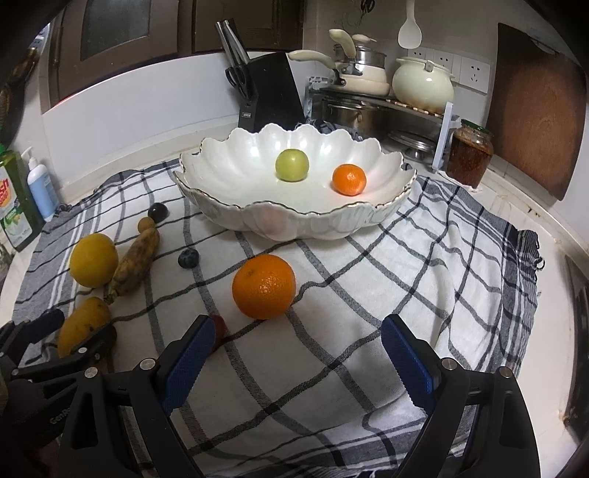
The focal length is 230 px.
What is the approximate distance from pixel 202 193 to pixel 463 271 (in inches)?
10.58

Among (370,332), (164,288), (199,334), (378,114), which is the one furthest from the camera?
(378,114)

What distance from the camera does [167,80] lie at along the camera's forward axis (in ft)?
1.13

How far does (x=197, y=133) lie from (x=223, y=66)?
192 millimetres

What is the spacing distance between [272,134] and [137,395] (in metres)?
0.39

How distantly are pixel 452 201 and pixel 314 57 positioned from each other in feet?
1.38

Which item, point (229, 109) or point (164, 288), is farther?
point (229, 109)

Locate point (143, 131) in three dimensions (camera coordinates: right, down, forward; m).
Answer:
(-0.367, -0.287, 0.389)

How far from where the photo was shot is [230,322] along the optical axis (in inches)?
6.34

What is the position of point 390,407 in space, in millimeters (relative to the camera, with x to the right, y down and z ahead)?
(65, 109, 123)

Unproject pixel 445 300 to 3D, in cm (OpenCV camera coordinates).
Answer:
(13.2, 4.3, 16.9)

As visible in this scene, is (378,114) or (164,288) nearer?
(164,288)

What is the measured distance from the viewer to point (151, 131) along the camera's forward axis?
0.40 m

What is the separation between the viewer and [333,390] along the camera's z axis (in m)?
0.13

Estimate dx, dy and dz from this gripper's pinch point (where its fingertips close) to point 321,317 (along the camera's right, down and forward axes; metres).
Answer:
(0.017, 0.013, 0.039)

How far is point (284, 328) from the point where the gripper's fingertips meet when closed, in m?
0.04

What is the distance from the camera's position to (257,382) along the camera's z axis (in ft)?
0.42

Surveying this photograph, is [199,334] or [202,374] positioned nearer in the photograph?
[199,334]

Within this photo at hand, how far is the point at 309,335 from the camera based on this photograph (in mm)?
156

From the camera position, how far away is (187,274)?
194 millimetres

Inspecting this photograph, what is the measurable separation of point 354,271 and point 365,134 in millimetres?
467

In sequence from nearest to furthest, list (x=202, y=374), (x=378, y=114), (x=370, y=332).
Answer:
(x=202, y=374), (x=370, y=332), (x=378, y=114)

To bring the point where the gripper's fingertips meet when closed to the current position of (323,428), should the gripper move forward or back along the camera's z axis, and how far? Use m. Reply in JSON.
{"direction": "back", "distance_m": 0.020}

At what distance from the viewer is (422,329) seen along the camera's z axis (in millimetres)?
157

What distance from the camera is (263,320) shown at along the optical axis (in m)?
0.16

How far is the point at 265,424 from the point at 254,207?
0.468 ft

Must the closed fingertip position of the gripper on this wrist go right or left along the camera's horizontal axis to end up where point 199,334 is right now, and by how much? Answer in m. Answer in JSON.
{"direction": "left", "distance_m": 0.045}
